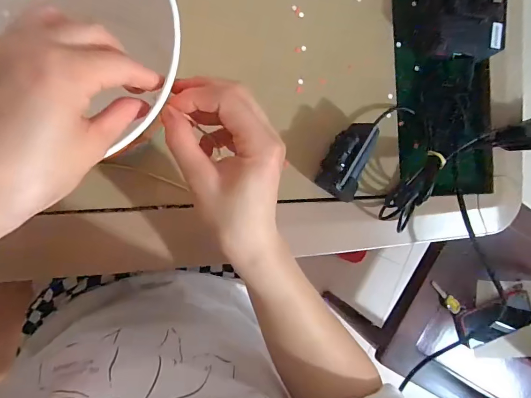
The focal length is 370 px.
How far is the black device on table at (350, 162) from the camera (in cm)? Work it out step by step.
Opposite edges: (369, 123), (339, 200)
Physical span ≈ 8.1 cm
Span in pixels = √((369 - 339)² + (200 - 123)²) = 83 px
Distance = focal length × physical span / span in pixels = 370 × 8.1 / 83 = 36.1 cm
